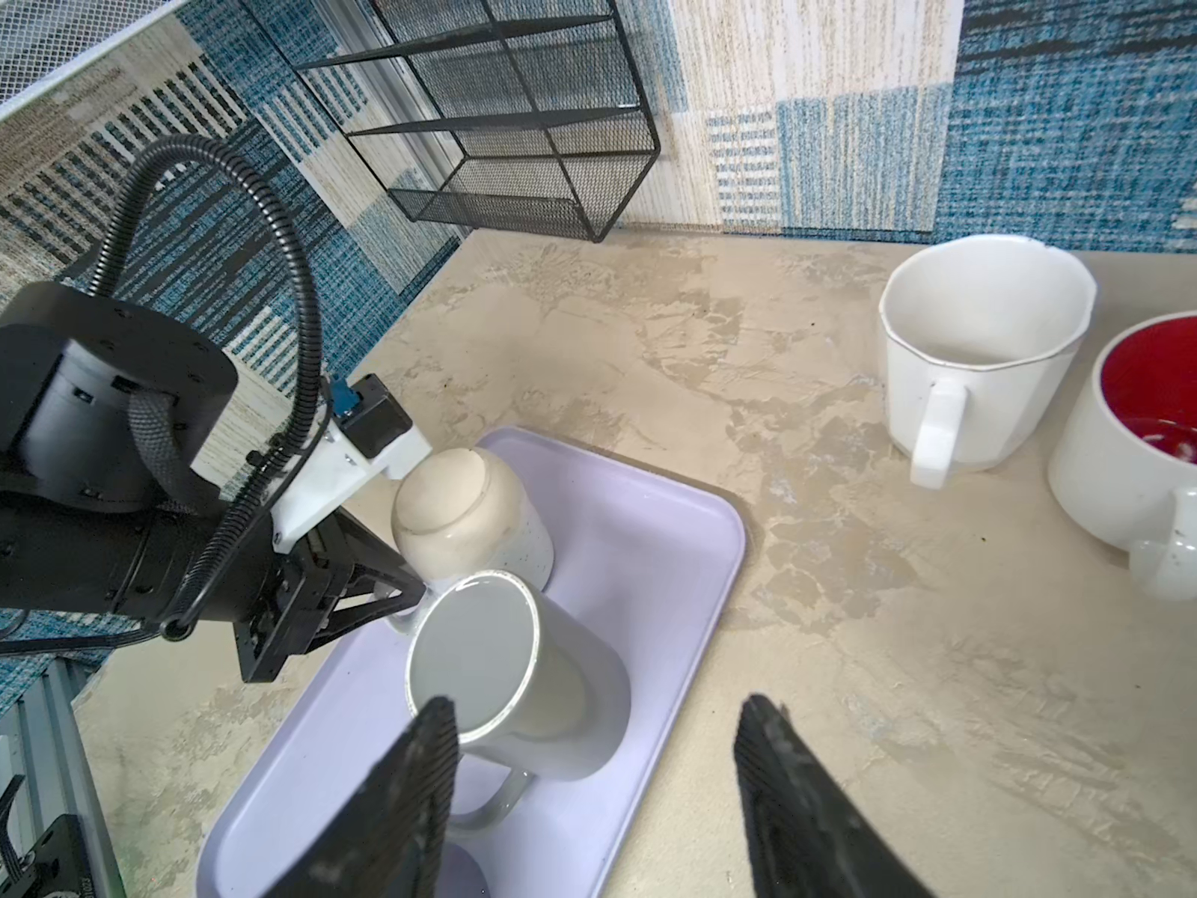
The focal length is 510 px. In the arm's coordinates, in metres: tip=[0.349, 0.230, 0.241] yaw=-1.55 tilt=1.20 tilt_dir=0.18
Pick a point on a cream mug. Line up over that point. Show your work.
Cream mug: pixel (462, 508)
Where the gripper would land: (757, 832)
Gap right in the image: about -0.134 m
Gap up in the image: about 0.151 m
Image right, in the arm's axes = (cos(yaw), sin(yaw)) = (cos(-1.55), sin(-1.55)) = (0.021, -1.000)
Image up, in the arm's axes = (-sin(yaw), cos(yaw)) = (1.000, 0.021)
Move = gap right * image right + gap up * image up = -0.134 * (0.021, -1.000) + 0.151 * (1.000, 0.021) = (0.148, 0.137) m
Goal = tip + move = (0.349, 0.230) + (0.148, 0.137) = (0.497, 0.367) m
Length of the move = sqrt(0.148^2 + 0.137^2) = 0.202 m
Lined up to begin with (within 0.02 m)? 0.202 >= 0.02, so no
